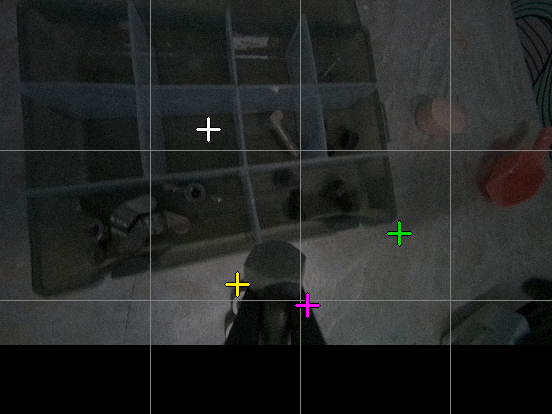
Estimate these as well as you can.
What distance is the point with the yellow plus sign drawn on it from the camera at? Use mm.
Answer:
That's 202 millimetres.
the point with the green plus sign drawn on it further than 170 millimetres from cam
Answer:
Yes.
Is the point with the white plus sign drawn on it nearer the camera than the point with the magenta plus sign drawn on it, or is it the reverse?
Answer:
The point with the magenta plus sign drawn on it is nearer.
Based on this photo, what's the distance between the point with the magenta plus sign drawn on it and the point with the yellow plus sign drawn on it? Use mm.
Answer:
Approximately 149 millimetres.
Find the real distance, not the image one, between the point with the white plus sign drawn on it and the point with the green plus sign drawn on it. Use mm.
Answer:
It comes to 266 millimetres.
